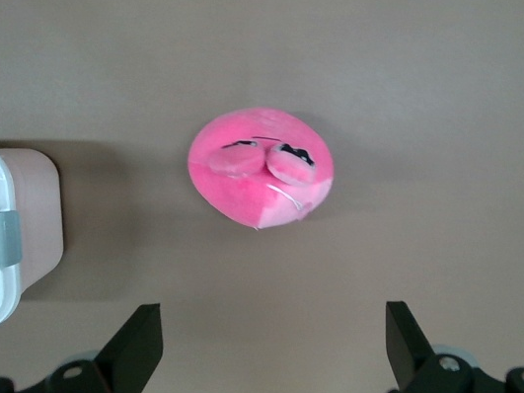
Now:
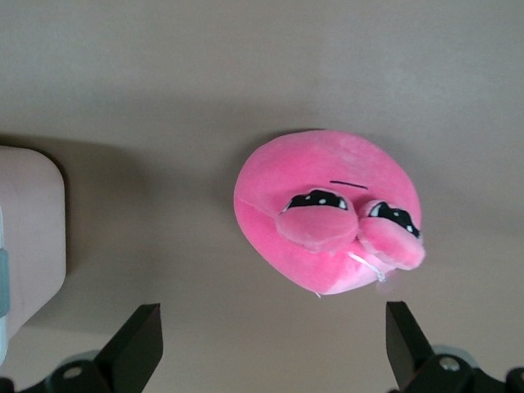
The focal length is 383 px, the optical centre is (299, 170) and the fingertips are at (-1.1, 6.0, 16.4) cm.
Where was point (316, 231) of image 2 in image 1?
[232, 159]
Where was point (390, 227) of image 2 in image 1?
[287, 156]
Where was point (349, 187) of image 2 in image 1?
[266, 140]
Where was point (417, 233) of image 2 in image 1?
[312, 162]
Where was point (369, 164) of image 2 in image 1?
[284, 126]
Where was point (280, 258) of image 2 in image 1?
[222, 198]
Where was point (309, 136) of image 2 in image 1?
[239, 111]
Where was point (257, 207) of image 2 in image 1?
[201, 163]
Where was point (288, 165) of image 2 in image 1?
[222, 129]
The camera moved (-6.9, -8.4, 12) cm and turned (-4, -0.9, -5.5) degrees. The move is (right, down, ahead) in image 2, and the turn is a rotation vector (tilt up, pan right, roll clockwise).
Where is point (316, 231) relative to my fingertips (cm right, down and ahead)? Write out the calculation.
Same point in image 1: (232, 159)
Lens distortion: small
Without the rotation = (232, 159) rotated by (4, 0.9, 5.5) degrees = (241, 126)
Shift in y = 126 - 231 = -105 px
Pixels from centre = 126 - 170 = -44 px
Depth = (focal length · move down - pixels from centre · move ahead) / shift = (383 · (-8.4) - (-44) · 12) / (-105) = (-3217.2 - (-528)) / (-105) = -2689.2 / (-105) = 25.6 cm
Right of the camera = (x - centre x) · depth / focal length = (316 - 299) · 25.6 / 383 = 1.1 cm
Down from the camera = (y - centre y) · depth / focal length = (231 - 170) · 25.6 / 383 = 4.1 cm
Offset = (right, down, depth) - fingertips = (1.1, 4.1, 25.6) - (-1.1, 6.0, 16.4) = (2.2, -1.9, 9.2) cm
If I closed now, would that point be between the fingertips? no
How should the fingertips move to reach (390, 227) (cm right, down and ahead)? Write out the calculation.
Same point in image 1: (287, 156)
Lens distortion: small
Without the rotation = (287, 156) rotated by (4, 0.9, 5.5) degrees = (296, 128)
Shift in y = 128 - 227 = -99 px
Pixels from centre = 128 - 170 = -42 px
Depth = (focal length · move down - pixels from centre · move ahead) / shift = (383 · (-8.4) - (-42) · 12) / (-99) = (-3217.2 - (-504)) / (-99) = -2713.2 / (-99) = 27.4 cm
Right of the camera = (x - centre x) · depth / focal length = (390 - 299) · 27.4 / 383 = 6.5 cm
Down from the camera = (y - centre y) · depth / focal length = (227 - 170) · 27.4 / 383 = 4.1 cm
Offset = (right, down, depth) - fingertips = (6.5, 4.1, 27.4) - (-1.1, 6.0, 16.4) = (7.6, -1.9, 11.0) cm
If I closed now, would that point be between the fingertips? no
